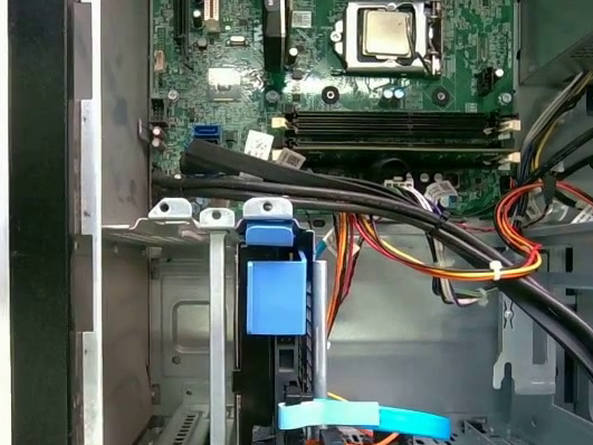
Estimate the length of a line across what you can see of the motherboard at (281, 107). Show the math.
Actual size ≈ 24.5 cm
Edges: (151, 107), (512, 107)
Size in pixels = 512 − 151 = 361 px
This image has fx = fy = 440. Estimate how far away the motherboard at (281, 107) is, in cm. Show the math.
Depth = focal length × actual size ÷ size in pixels = 440 × 24.5 ÷ 361 = 29.9 cm
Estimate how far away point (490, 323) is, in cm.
32.0
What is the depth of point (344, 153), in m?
0.27
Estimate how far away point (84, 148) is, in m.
0.15
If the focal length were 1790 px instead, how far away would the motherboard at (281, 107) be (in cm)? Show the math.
Depth = focal length × actual size ÷ size in pixels = 1790 × 24.5 ÷ 361 = 121.5 cm
